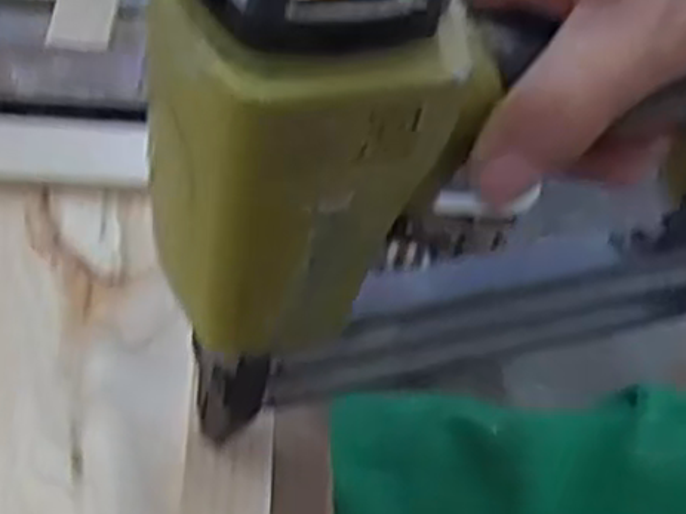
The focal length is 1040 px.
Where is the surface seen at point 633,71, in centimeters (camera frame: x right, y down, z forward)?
(6.6, -4.3, 24.6)

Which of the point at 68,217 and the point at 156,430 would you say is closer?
the point at 156,430

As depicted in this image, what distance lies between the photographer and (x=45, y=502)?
317mm

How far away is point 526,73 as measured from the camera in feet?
0.819

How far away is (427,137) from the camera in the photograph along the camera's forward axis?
0.741 feet

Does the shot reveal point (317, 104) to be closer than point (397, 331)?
Yes

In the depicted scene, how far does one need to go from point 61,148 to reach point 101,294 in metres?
0.067

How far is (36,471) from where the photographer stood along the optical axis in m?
0.322

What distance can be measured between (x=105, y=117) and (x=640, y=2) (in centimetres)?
23.8

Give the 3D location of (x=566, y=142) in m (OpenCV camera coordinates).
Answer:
(0.052, -0.027, 0.251)

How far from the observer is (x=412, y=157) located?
0.749 feet

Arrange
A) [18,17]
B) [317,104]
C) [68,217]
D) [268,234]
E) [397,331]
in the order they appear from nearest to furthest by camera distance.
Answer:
[317,104]
[268,234]
[397,331]
[68,217]
[18,17]

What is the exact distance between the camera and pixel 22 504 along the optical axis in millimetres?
315

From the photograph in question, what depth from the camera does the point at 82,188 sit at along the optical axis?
38.8 centimetres

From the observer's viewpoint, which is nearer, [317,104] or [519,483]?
[317,104]

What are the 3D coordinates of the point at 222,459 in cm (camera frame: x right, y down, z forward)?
(-3.9, 6.5, 33.2)

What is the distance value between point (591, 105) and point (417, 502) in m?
0.247

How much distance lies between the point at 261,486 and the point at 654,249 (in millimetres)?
152

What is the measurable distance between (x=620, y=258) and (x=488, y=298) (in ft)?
0.169

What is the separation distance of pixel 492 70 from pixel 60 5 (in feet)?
0.898

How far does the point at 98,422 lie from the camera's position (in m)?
0.336

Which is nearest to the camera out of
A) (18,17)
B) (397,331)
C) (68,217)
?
(397,331)

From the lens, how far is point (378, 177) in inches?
8.98
